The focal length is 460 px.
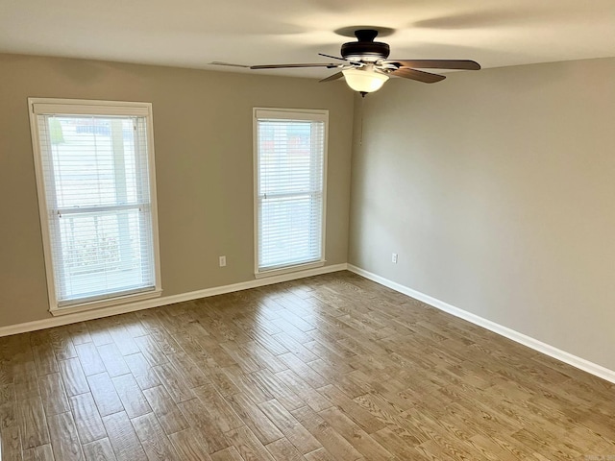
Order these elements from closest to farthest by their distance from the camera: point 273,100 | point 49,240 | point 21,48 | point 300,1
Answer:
point 300,1 → point 21,48 → point 49,240 → point 273,100

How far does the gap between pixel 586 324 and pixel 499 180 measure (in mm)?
1322

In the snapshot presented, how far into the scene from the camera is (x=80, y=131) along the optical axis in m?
3.86

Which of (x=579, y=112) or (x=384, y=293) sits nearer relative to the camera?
(x=579, y=112)

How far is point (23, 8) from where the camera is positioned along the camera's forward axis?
6.94 feet

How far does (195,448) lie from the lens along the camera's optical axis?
2.56m

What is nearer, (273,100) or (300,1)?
(300,1)

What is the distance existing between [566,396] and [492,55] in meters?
2.42

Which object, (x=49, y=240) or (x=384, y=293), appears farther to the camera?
(x=384, y=293)

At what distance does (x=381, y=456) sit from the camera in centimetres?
253

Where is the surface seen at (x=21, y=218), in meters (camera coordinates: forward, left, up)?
(3.75, 2.35, 0.10)

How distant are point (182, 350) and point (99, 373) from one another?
24.5 inches

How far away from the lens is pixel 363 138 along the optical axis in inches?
209

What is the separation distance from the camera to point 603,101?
10.5ft

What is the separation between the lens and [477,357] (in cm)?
363

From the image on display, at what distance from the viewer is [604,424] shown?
9.26 ft

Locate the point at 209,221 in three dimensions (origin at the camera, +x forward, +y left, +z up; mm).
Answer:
(4684, 1011, 94)

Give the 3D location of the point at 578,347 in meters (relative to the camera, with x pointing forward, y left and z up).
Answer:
(3.52, -2.09, -0.90)

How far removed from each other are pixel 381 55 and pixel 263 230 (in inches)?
117

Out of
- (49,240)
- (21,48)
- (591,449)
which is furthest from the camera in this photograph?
(49,240)

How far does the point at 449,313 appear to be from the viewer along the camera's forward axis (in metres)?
4.50

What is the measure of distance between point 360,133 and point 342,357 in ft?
9.09

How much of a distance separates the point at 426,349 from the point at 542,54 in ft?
7.76
